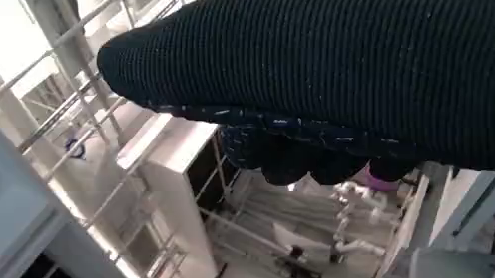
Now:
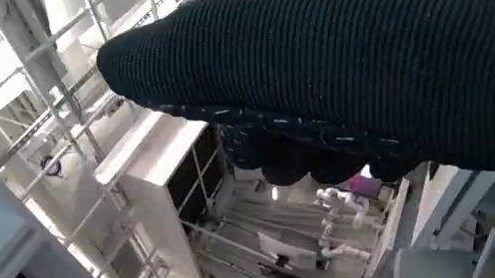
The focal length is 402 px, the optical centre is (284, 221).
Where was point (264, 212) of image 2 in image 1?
[281, 204]
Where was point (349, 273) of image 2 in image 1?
[363, 269]
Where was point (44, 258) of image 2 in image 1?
[65, 239]
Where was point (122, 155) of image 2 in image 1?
[143, 141]
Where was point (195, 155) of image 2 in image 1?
[214, 144]
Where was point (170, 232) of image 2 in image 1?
[186, 219]
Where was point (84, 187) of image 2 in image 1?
[105, 171]
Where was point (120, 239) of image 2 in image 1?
[138, 224]
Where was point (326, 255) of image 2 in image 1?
[341, 250]
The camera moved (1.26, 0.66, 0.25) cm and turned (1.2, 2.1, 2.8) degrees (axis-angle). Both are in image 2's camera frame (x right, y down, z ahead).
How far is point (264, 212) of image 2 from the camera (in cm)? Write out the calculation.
Match in image 1: (281, 204)
Lens distortion: small
With the camera's turn undone = (281, 204) rotated by (-1.2, -2.1, -2.8) degrees = (266, 213)
Disparity in x = 266 - 264 = 2 px, too small to triangulate
Depth ~ 527.5 cm
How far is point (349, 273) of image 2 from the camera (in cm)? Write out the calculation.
Match in image 1: (363, 269)
Lens distortion: small
With the camera's turn undone = (363, 269) rotated by (-1.2, -2.1, -2.8) degrees = (350, 274)
Disparity in x = 350 - 349 = 1 px, too small to triangulate
Depth ~ 470.6 cm
